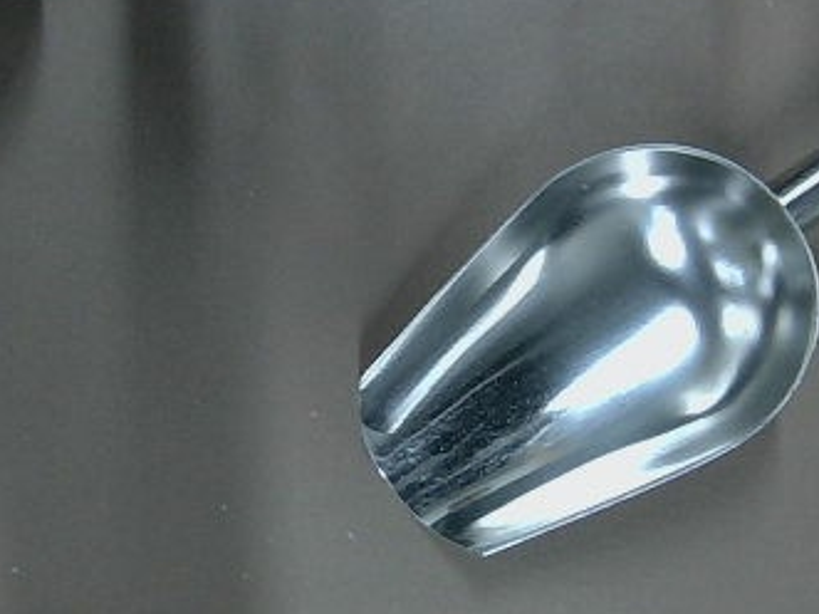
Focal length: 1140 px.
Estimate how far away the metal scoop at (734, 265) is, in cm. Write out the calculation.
True size ≈ 8.0 cm
Opposite edges: (680, 146), (792, 391)
Size in the image = √((792 − 680)² + (391 − 146)²) = 269 px
Depth = focal length × true size / size in the image = 1140 × 8.0 / 269 = 33.9 cm
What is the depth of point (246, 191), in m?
0.385
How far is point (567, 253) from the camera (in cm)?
35.1
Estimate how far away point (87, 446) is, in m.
0.388
